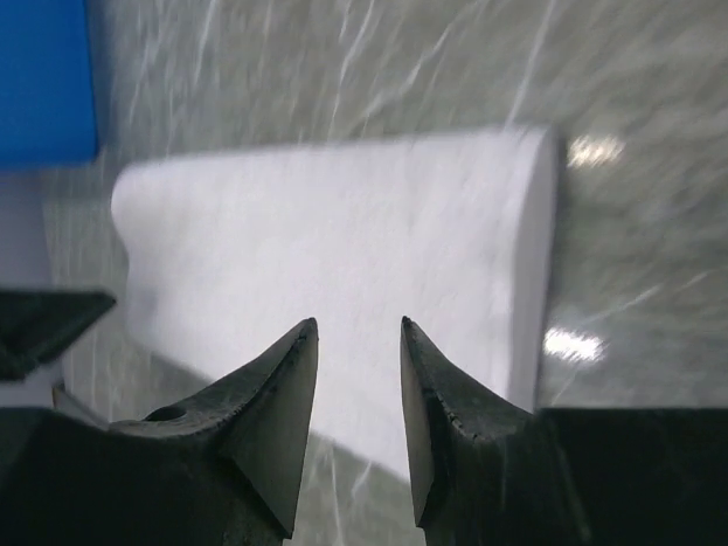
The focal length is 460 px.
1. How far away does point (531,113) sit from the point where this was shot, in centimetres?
around 19.3 centimetres
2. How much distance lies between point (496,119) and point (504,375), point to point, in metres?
around 0.113 metres
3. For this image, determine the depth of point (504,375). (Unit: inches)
around 7.7 inches
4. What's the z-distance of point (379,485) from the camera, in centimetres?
around 28.3 centimetres
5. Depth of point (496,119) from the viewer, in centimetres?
around 20.4 centimetres
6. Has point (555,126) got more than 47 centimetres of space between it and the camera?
no
